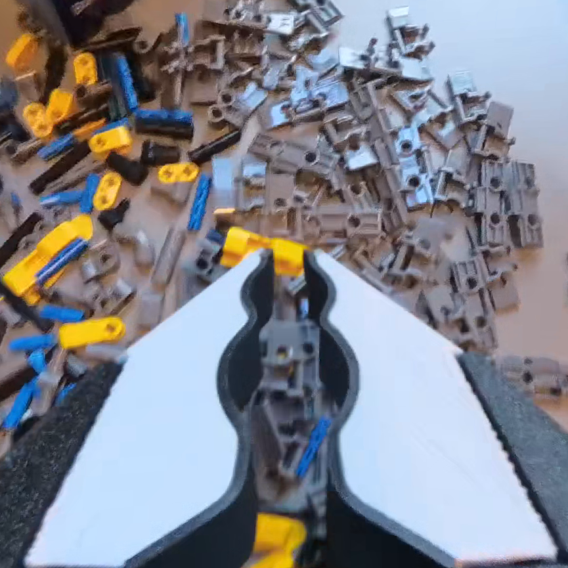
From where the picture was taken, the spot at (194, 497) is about 7.0 cm away.
